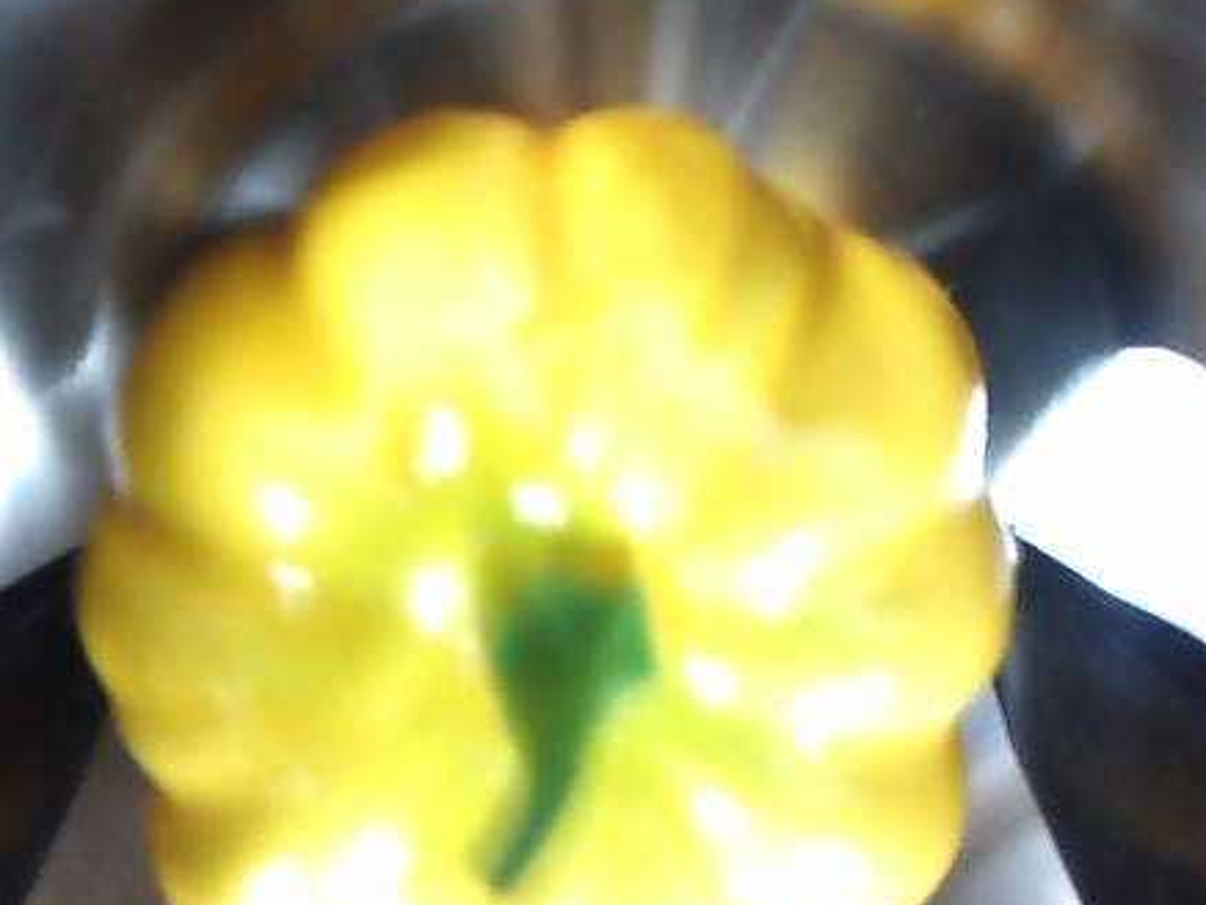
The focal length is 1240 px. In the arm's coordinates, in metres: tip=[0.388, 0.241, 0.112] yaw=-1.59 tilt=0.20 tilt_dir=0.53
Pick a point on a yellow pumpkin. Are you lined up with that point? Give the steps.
Yellow pumpkin: pixel (558, 445)
Where the gripper would land: (561, 573)
Error right in the image ≈ 0.003 m
Error up in the image ≈ 0.025 m
Image right, in the arm's axes = (cos(yaw), sin(yaw)) = (cos(-1.59), sin(-1.59)) = (-0.019, -1.000)
Image up, in the arm's axes = (-sin(yaw), cos(yaw)) = (1.000, -0.019)
Move = error right · image right + error up · image up = 0.003 · (-0.019, -1.000) + 0.025 · (1.000, -0.019) = (0.025, -0.003) m
New position = tip + move = (0.388, 0.241) + (0.025, -0.003) = (0.413, 0.238) m
Length of the move = √(0.025² + (-0.003)²) = 0.025 m
Lined up (within 0.02 m)? 0.025 ≥ 0.02, so no
